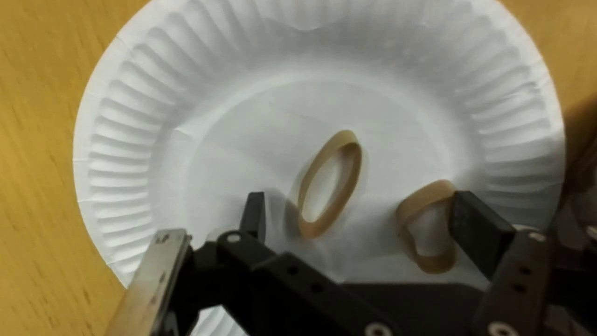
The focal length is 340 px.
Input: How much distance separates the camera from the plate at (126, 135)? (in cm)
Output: 15.8 centimetres
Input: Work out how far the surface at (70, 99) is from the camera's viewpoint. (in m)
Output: 0.157 metres
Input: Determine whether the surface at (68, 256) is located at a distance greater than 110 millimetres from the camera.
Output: yes
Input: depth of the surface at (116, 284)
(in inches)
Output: 8.2 inches
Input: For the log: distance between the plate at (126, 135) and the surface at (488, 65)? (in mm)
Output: 160 millimetres
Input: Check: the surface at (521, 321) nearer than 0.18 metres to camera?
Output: yes
